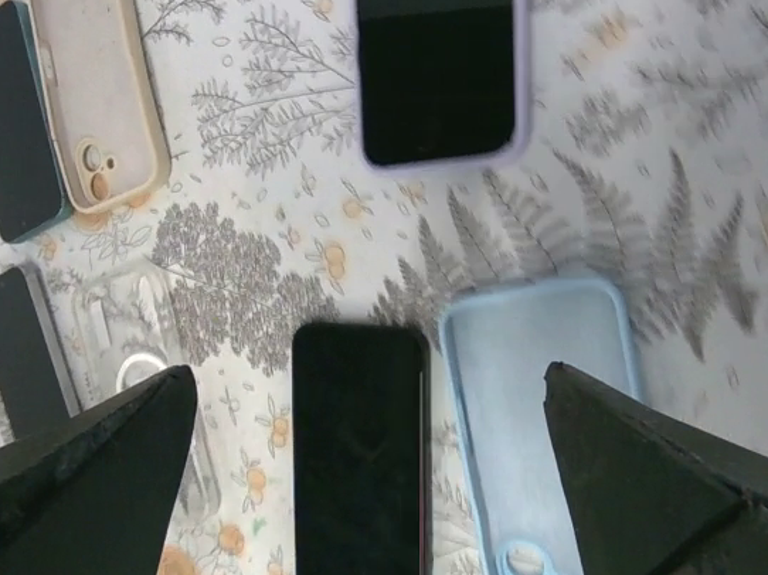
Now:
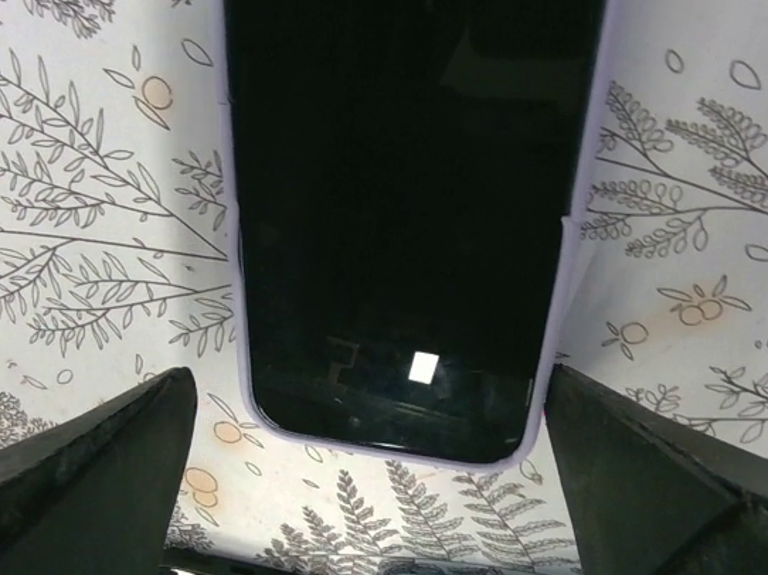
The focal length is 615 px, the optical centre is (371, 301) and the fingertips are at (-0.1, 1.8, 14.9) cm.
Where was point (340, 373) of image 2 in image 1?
[409, 116]
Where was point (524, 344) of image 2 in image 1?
[504, 66]
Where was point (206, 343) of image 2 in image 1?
[342, 145]
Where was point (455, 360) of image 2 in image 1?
[468, 88]
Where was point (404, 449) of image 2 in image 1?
[450, 156]
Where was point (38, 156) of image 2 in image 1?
[266, 56]
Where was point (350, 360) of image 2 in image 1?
[413, 106]
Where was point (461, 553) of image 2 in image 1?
[504, 271]
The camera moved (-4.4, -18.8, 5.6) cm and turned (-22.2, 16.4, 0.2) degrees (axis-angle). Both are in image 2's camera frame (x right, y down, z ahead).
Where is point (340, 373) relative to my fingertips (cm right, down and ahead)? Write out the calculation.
Match in image 1: (409, 116)
Lens distortion: small
Corrected for the turn = (409, 116) rotated by (22.2, -16.4, -0.2) degrees = (214, -208)
Parallax in y = -208 − 373 = -581 px
Pixels from centre = -208 − 301 = -509 px
Depth = (focal length × move down − pixels from centre × move ahead) ÷ parallax = (615 × (-18.8) − (-509) × 5.6) ÷ (-581) = (-11562 − (-2850.4)) ÷ (-581) = -8711.6 ÷ (-581) = 15.0 cm
Right of the camera = (x − centre x) × depth ÷ focal length = (340 − 371) × 15.0 ÷ 615 = -0.8 cm
Down from the camera = (y − centre y) × depth ÷ focal length = (373 − 301) × 15.0 ÷ 615 = 1.8 cm
From the fingertips = (right, down, depth) − fingertips = (-0.8, 1.8, 15.0) − (-0.1, 1.8, 14.9) = (-0.7, 0.0, 0.1) cm
Would closing now pinch that exact spot? yes
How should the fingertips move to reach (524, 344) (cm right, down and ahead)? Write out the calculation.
Match in image 1: (504, 66)
Lens distortion: small
Corrected for the turn = (504, 66) rotated by (22.2, -16.4, -0.2) degrees = (334, -265)
Parallax in y = -265 − 344 = -609 px
Pixels from centre = -265 − 301 = -566 px
Depth = (focal length × move down − pixels from centre × move ahead) ÷ parallax = (615 × (-18.8) − (-566) × 5.6) ÷ (-609) = (-11562 − (-3169.6)) ÷ (-609) = -8392.4 ÷ (-609) = 13.8 cm
Right of the camera = (x − centre x) × depth ÷ focal length = (524 − 371) × 13.8 ÷ 615 = 3.4 cm
Down from the camera = (y − centre y) × depth ÷ focal length = (344 − 301) × 13.8 ÷ 615 = 1.0 cm
From the fingertips = (right, down, depth) − fingertips = (3.4, 1.0, 13.8) − (-0.1, 1.8, 14.9) = (3.5, -0.8, -1.1) cm
Would closing now pinch that exact spot? maybe
